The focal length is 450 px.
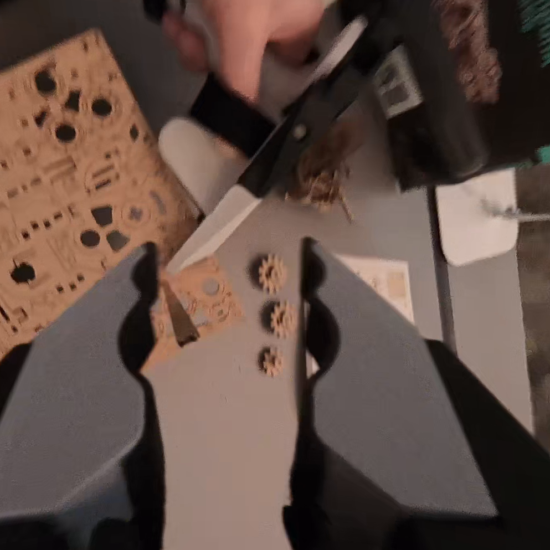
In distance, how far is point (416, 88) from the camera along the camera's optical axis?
0.240 m

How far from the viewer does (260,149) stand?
217 mm

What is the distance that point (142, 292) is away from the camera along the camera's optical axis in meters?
0.113

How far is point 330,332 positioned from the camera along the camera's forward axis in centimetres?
9.9

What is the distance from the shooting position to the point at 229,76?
0.659ft

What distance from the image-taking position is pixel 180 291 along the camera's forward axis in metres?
0.248

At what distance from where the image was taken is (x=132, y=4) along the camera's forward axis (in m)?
0.299

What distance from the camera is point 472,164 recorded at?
0.249 m

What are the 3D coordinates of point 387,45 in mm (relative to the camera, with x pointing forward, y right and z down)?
(217, 51, -107)

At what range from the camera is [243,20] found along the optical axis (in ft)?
0.614

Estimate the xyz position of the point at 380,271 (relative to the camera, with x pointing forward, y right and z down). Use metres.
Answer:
(0.451, 0.100, -0.004)
